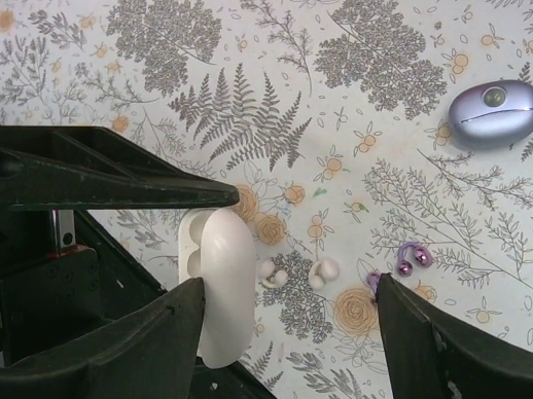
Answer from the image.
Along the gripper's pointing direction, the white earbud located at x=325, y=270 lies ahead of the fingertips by 12cm.
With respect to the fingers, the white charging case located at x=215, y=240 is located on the left.
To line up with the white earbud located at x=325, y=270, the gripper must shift right.
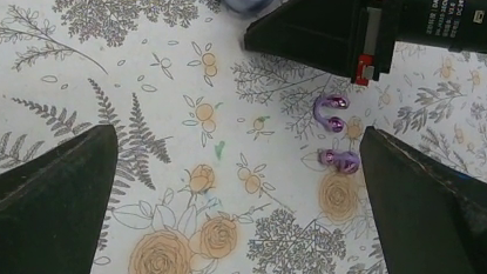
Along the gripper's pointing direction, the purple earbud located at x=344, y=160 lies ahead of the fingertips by 10cm.
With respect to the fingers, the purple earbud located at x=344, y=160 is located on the right.
